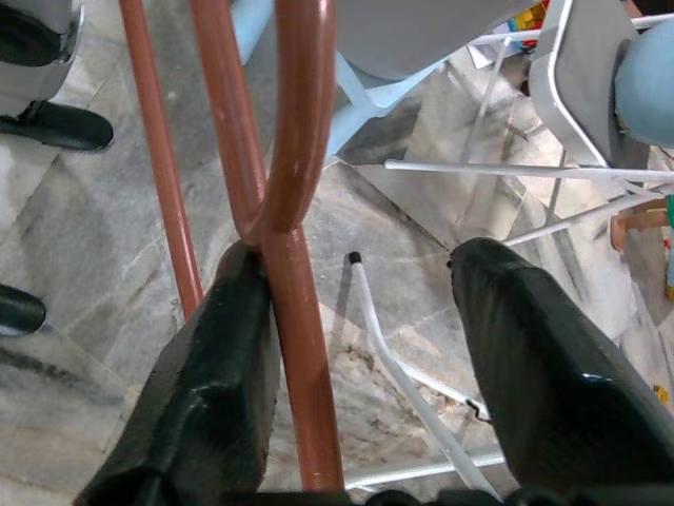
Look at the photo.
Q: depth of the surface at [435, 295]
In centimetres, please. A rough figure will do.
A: That's 106 centimetres.
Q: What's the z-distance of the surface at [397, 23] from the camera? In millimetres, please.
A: Looks like 567 millimetres.
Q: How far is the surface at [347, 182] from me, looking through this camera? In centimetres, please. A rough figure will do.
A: 97 centimetres or so.
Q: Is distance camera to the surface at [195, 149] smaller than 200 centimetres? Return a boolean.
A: True
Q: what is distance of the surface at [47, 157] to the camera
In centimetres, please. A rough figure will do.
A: I'd estimate 69 centimetres.
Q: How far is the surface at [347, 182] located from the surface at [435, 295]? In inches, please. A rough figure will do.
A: About 14 inches, straight-line.
